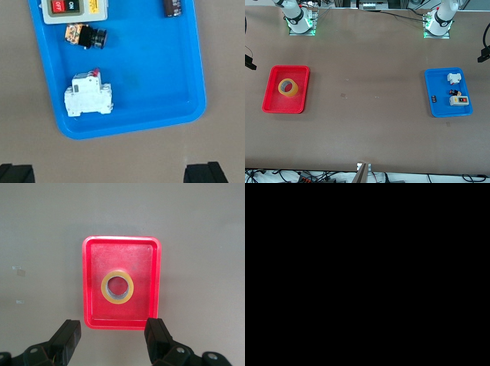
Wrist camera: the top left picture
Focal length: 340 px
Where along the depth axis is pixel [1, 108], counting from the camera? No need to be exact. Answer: Roughly 63 cm.
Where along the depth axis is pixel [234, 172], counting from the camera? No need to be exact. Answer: Roughly 67 cm.
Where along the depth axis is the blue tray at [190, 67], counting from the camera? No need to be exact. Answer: Roughly 58 cm.
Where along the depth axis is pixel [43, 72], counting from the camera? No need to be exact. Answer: Roughly 61 cm.
